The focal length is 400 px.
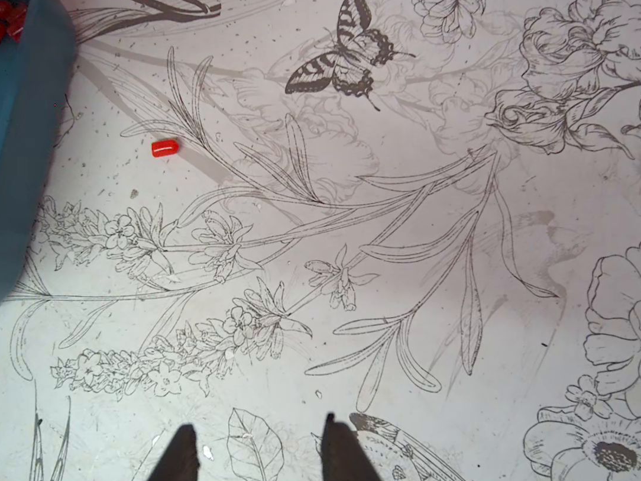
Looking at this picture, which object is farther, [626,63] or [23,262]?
[626,63]

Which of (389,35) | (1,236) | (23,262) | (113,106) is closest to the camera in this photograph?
(1,236)

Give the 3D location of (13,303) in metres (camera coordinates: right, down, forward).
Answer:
(-0.208, 0.040, 0.245)

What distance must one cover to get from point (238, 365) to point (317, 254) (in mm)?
84

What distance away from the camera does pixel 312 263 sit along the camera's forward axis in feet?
0.868

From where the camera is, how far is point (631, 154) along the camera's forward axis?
0.290 m

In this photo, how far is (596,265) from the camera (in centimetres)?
27.9

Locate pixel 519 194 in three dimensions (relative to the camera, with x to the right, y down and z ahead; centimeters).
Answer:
(12.6, -2.9, 28.1)

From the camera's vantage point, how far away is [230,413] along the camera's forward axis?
249mm

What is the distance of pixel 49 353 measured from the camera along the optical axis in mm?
243

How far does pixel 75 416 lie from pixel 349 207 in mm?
217

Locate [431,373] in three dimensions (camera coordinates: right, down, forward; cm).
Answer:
(6.6, 7.5, 26.2)

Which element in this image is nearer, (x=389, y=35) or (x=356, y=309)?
(x=356, y=309)

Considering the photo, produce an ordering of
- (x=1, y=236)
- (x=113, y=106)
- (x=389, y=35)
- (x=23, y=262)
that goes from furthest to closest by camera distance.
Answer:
(x=389, y=35) > (x=113, y=106) > (x=23, y=262) > (x=1, y=236)

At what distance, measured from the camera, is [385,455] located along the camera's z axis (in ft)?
0.833

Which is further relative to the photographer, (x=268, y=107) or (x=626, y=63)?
(x=626, y=63)

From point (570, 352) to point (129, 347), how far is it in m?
0.274

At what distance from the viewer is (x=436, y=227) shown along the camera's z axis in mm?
274

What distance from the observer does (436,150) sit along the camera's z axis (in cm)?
28.1

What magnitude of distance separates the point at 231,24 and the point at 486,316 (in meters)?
0.254

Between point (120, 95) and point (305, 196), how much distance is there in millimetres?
151

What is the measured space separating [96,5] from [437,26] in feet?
0.833

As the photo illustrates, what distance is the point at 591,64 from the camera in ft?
0.972
